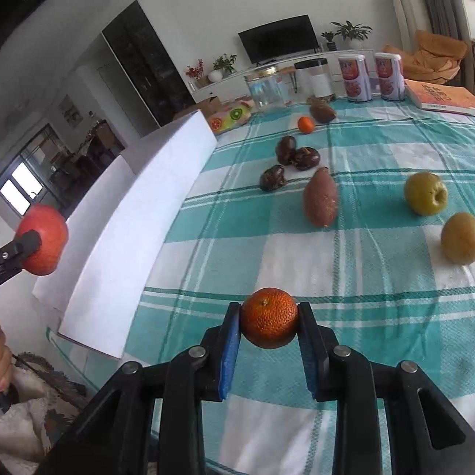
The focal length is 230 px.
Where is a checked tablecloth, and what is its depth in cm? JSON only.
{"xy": [392, 285], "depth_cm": 17.7}
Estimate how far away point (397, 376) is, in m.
0.060
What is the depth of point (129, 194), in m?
0.260
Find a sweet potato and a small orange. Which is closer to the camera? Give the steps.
Sweet potato: pixel (320, 197), depth ~ 22.3 cm
Small orange: pixel (270, 318), depth ~ 10.3 cm
Compare the depths: 10.3 < 22.3
Answer: small orange
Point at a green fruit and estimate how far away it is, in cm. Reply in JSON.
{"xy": [425, 193], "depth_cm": 17.8}
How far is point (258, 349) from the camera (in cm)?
18.6
